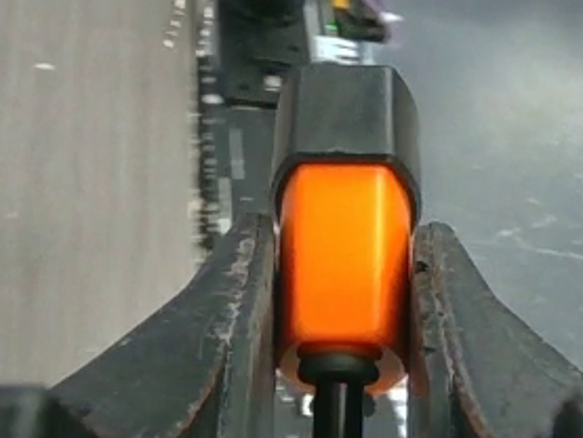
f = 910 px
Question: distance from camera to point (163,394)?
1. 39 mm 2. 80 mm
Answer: 2

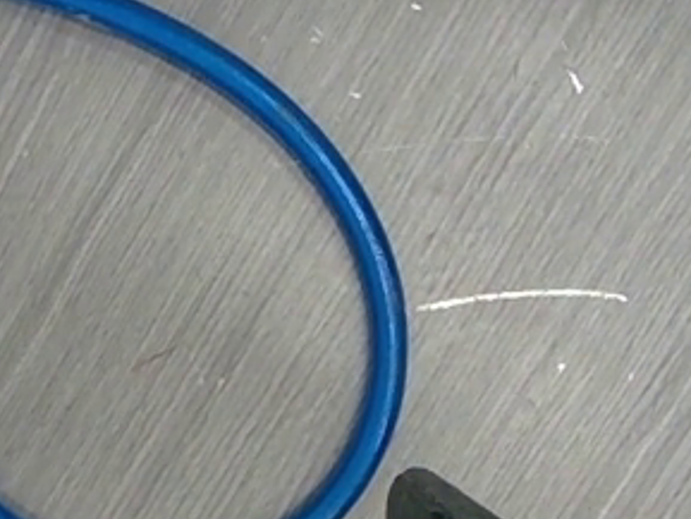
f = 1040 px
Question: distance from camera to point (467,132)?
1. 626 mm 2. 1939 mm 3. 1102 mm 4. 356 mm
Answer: 4

